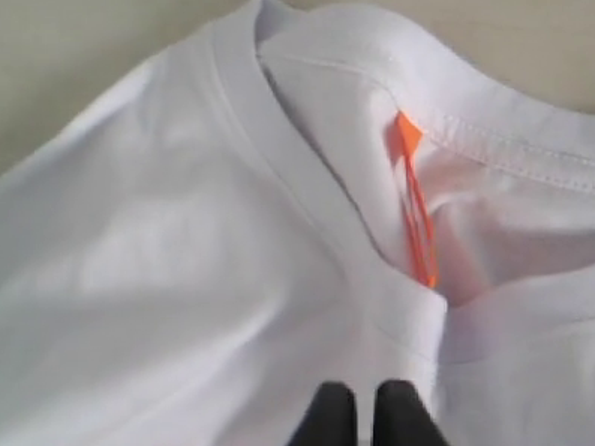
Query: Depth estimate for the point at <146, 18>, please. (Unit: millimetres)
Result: ~262 mm.
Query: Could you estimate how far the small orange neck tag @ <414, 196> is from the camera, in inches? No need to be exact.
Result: ~9 in.
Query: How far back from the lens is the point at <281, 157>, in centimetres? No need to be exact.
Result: ~24 cm.
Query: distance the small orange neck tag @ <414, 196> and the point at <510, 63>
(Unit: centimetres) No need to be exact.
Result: ~5 cm.
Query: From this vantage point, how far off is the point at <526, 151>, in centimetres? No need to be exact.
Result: ~21 cm.
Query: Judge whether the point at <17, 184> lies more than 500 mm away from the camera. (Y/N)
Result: N.
